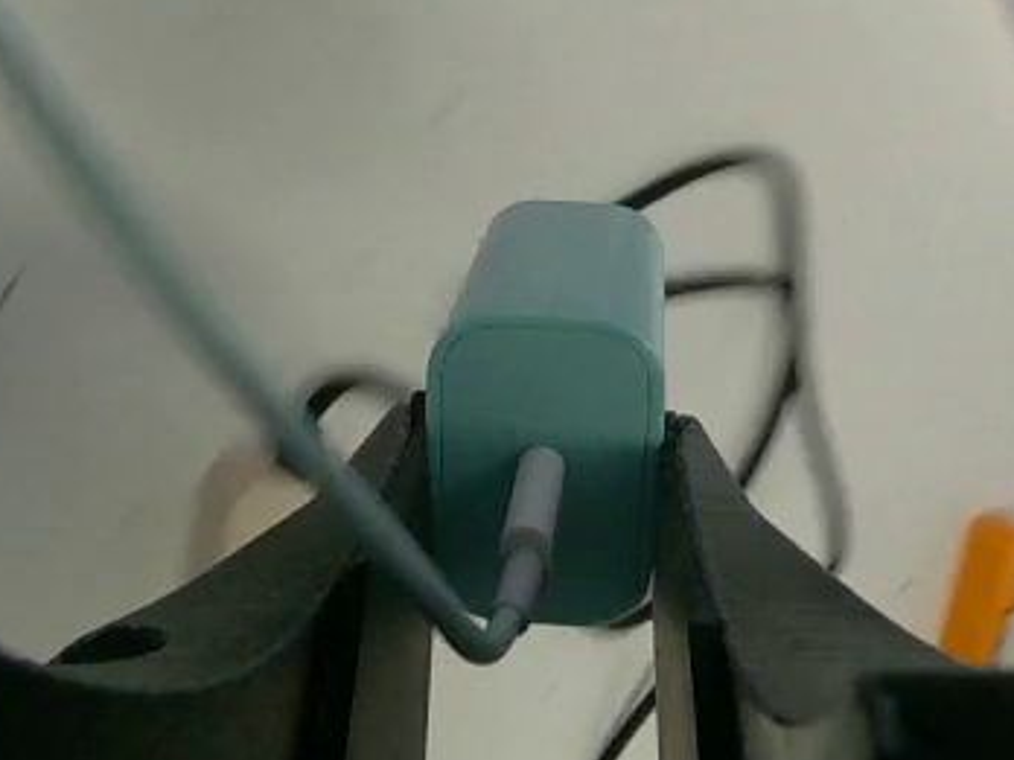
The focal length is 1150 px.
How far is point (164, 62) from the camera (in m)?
0.33
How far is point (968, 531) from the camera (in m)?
0.69
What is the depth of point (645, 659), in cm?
52.0
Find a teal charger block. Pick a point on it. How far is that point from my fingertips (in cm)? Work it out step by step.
Where the fingertips would meet: at (559, 437), depth ≈ 14.9 cm
Teal charger block: at (546, 353), depth ≈ 13.6 cm
Forward = object depth − fingertip depth = 13.6 − 14.9 = -1.3 cm
Right of the fingertips ≈ -0.1 cm
Down from the fingertips ≈ -1.1 cm
Total distance = √(forward² + right² + down²) = √((-1.3)² + (-0.1)² + (-1.1)²) = 1.7 cm
